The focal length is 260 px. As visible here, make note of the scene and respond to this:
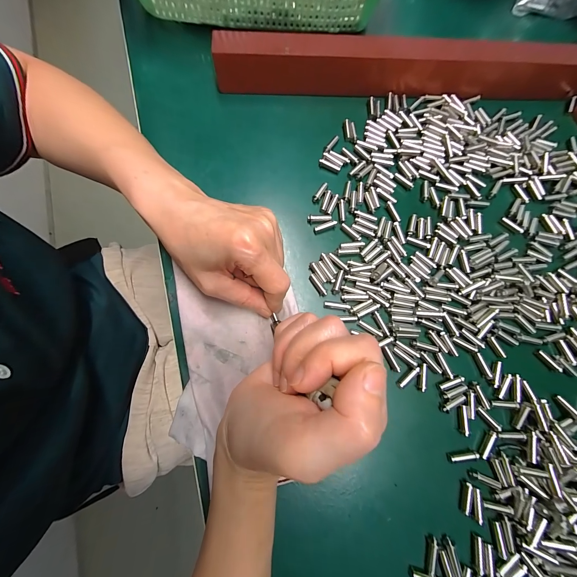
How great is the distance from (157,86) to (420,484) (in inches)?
16.64

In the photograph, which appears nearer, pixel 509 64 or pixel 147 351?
pixel 509 64

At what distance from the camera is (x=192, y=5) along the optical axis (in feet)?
0.832

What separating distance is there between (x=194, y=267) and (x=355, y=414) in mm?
134

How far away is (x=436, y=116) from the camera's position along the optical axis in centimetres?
25.6

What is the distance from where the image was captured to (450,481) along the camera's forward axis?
0.188m

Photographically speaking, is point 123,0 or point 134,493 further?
point 134,493

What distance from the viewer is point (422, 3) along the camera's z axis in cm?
33.4

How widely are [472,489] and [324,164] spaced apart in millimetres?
282

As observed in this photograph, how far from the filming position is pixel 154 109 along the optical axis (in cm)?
25.6

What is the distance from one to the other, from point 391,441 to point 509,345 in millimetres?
124

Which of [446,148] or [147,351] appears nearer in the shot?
[446,148]

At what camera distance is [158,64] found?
0.272 meters

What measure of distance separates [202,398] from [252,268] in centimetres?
10.5

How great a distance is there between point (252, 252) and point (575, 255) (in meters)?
0.287

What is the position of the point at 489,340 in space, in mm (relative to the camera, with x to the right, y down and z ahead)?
(162, 42, 209)

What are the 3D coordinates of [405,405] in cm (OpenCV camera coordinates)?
(9.0, 9.0, 20.0)

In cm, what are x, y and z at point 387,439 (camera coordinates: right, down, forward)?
(7.3, 11.2, 19.2)

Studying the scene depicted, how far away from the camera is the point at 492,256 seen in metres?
0.226

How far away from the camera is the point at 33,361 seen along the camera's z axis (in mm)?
191

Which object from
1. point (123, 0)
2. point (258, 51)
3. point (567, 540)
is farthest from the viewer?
point (123, 0)

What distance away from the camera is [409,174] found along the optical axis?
9.71 inches

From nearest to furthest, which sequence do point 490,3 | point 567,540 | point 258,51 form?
point 567,540, point 258,51, point 490,3
